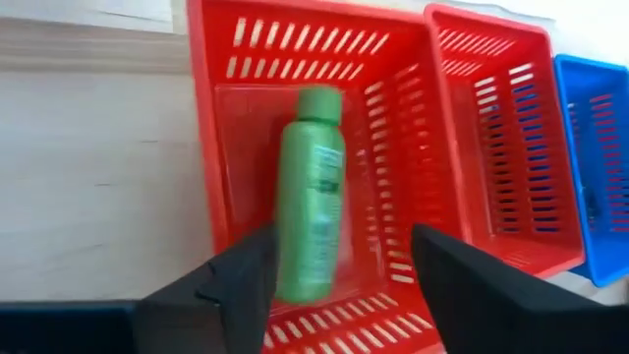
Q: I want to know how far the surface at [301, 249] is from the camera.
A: 0.140 metres.
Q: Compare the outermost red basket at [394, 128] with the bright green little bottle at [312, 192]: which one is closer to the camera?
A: The bright green little bottle.
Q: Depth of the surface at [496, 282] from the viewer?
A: 0.065 metres.
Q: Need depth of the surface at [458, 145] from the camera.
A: 0.240 metres.
